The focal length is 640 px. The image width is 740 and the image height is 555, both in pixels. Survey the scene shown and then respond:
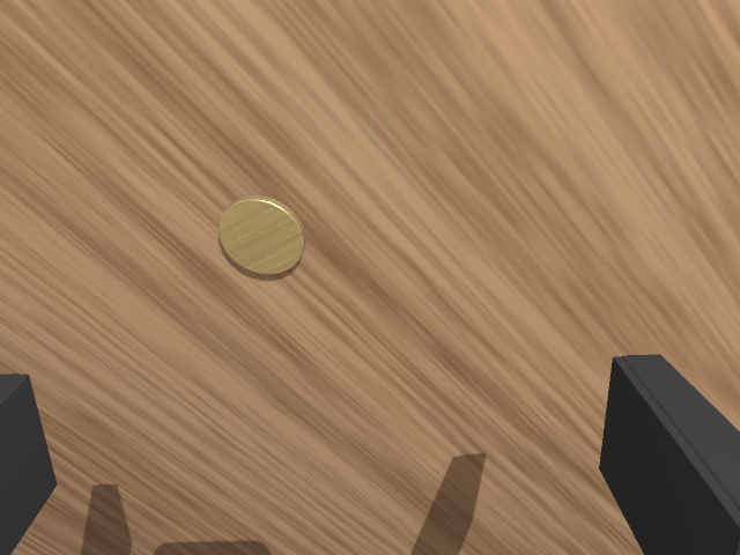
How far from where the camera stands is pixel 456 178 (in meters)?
0.126

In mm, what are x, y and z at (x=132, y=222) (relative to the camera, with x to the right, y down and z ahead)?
(-53, -12, 144)

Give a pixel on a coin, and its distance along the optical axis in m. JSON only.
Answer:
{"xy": [261, 235], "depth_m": 0.138}

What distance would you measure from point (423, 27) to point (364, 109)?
0.060ft

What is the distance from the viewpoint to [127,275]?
0.154m

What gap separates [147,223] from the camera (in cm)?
14.4

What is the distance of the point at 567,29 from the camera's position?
0.107 m

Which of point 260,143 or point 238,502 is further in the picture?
point 238,502

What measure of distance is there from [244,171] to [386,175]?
1.16 inches

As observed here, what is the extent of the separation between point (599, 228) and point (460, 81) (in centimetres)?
4.1

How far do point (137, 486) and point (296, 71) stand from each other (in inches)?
5.83

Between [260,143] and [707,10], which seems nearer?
[707,10]

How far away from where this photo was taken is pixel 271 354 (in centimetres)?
16.2

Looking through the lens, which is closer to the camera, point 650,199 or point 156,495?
point 650,199

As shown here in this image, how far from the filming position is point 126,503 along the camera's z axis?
0.693 feet

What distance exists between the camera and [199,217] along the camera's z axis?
14.1 cm

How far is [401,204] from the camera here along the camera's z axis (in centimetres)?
13.1

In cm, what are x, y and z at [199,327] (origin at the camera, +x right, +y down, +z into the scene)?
(-4.2, 1.2, 16.0)
